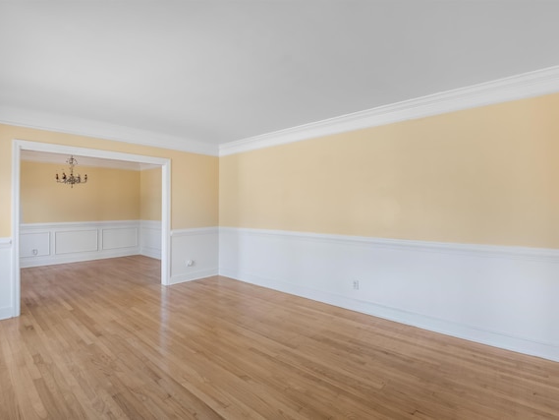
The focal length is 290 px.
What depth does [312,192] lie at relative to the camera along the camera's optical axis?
4328 millimetres

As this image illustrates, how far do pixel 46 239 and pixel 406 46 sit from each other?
26.7 ft

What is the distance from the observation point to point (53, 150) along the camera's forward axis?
3.94m

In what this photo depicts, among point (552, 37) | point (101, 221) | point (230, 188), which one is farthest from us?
point (101, 221)

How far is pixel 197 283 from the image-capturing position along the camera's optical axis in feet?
16.9

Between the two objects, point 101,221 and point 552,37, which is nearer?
point 552,37

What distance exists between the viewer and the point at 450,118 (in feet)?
10.2

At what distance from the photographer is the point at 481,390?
7.07ft

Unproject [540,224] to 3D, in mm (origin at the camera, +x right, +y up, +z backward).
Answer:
(2434, -137, -2612)

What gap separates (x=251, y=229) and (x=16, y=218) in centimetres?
324

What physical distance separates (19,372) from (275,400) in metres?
2.18

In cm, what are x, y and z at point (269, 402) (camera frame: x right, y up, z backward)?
(-7, -137, -203)

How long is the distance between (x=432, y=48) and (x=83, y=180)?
8.03 metres

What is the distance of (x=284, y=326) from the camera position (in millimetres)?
3347

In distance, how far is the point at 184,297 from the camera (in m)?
4.38

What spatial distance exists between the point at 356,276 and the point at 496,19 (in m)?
2.95

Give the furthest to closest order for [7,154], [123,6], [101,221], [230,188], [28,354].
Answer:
[101,221], [230,188], [7,154], [28,354], [123,6]

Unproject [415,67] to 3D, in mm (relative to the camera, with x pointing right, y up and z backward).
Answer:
(1198, 1257, -2494)

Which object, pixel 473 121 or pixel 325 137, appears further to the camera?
pixel 325 137

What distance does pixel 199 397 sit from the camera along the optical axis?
209 centimetres

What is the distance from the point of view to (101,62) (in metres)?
2.42

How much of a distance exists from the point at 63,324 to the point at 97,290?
1.42m

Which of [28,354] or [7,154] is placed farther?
[7,154]
